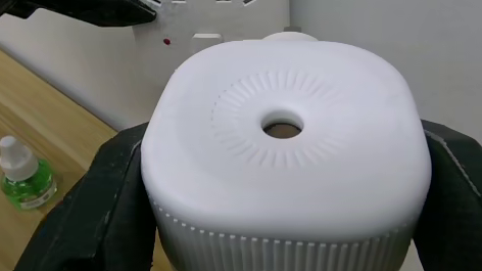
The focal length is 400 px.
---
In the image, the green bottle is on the left.
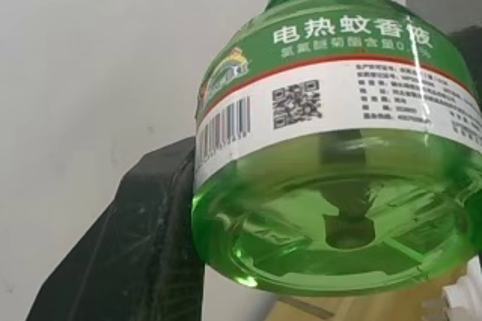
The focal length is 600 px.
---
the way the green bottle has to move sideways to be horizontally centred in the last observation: left.
